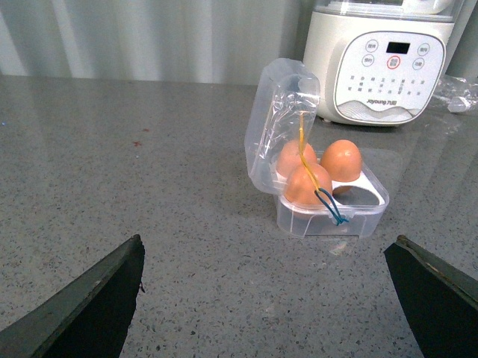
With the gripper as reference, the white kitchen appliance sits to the right.
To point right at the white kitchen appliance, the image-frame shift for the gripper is up.
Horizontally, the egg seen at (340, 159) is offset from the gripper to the right.
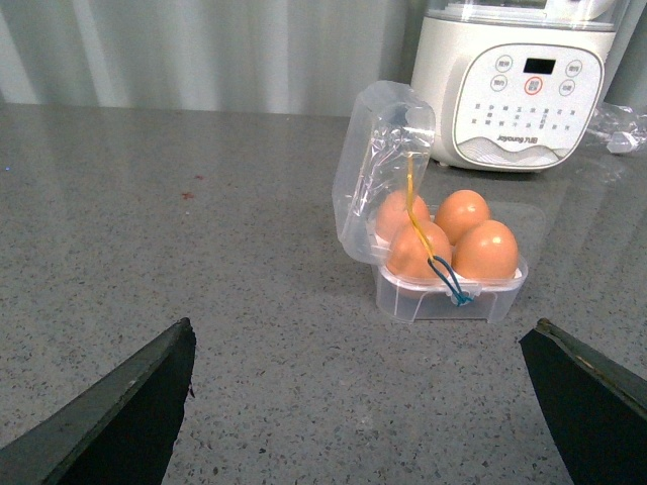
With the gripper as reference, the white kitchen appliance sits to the right.
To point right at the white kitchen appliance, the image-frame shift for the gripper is up.
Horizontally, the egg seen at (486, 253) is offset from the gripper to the right.
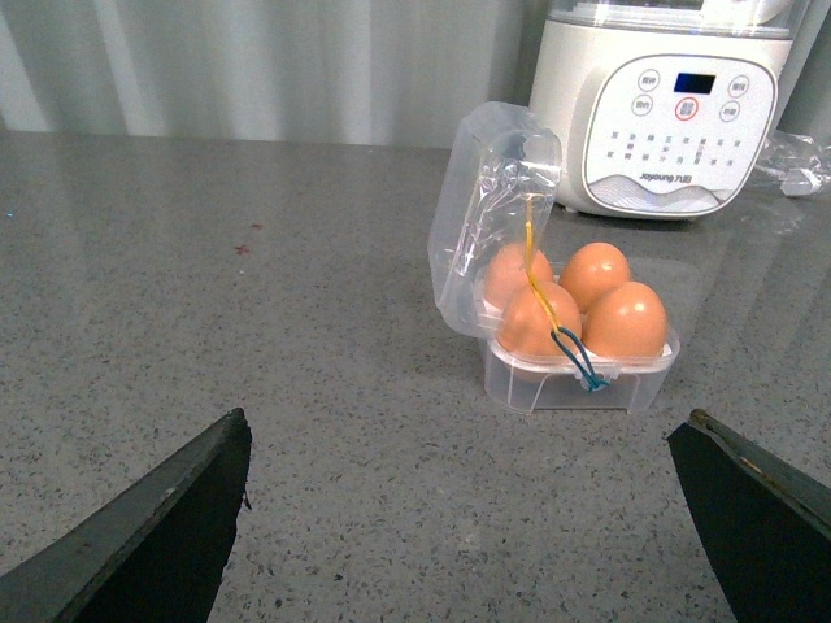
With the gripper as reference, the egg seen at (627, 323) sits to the right.
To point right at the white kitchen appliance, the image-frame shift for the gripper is up.
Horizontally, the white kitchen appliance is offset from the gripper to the right.
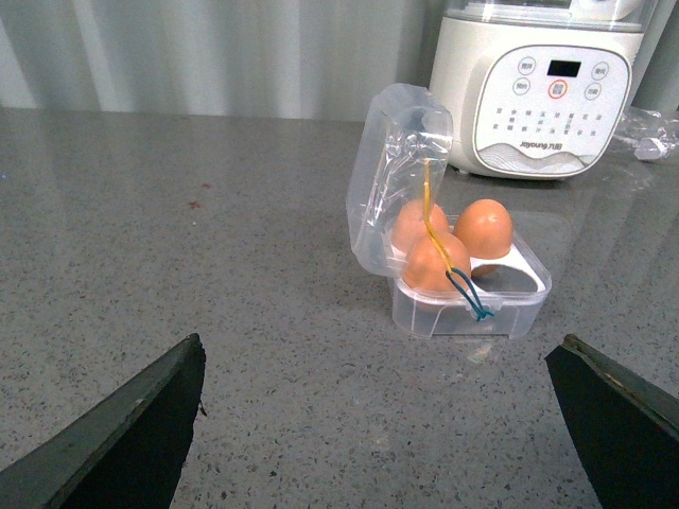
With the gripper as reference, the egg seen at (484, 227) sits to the right.
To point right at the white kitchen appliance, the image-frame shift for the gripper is up.
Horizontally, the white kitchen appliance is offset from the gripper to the right.
